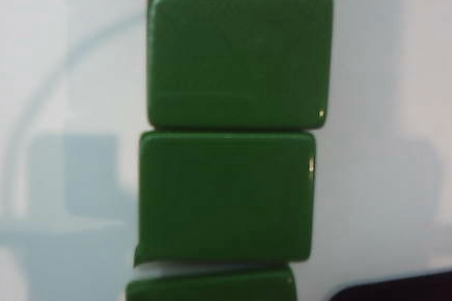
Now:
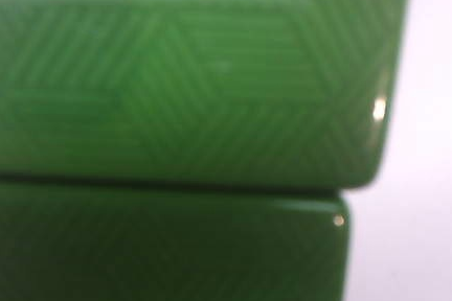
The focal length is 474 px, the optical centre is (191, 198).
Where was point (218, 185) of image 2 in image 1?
[256, 127]
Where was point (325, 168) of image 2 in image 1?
[302, 117]
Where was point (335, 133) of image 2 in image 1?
[305, 101]
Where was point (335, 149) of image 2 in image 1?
[305, 109]
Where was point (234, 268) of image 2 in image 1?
[265, 164]
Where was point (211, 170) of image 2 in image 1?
[254, 120]
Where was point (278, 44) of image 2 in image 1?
[279, 66]
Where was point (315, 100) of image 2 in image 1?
[296, 88]
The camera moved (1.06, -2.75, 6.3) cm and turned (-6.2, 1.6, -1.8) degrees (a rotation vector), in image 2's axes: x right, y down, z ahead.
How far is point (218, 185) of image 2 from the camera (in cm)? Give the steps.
Same point in image 1: (256, 127)
Lens distortion: small
With the camera's turn undone = (256, 127) rotated by (6.2, -1.6, 1.8) degrees = (247, 76)
Parallax in y = 76 - 185 = -109 px
Pixels from centre = 76 - 198 = -122 px
Depth = (focal length * move down - pixels from centre * move ahead) / parallax = (474 * (-2.75) - (-122) * 6.3) / (-109) = (-1303.5 - (-768.6)) / (-109) = -534.9 / (-109) = 4.9 cm
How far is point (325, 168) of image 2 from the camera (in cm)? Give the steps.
Same point in image 1: (302, 117)
Lens distortion: small
With the camera's turn undone = (302, 117) rotated by (6.2, -1.6, 1.8) degrees = (294, 67)
Parallax in y = 67 - 168 = -101 px
Pixels from centre = 67 - 198 = -131 px
Depth = (focal length * move down - pixels from centre * move ahead) / parallax = (474 * (-2.75) - (-131) * 6.3) / (-101) = (-1303.5 - (-825.3)) / (-101) = -478.2 / (-101) = 4.7 cm
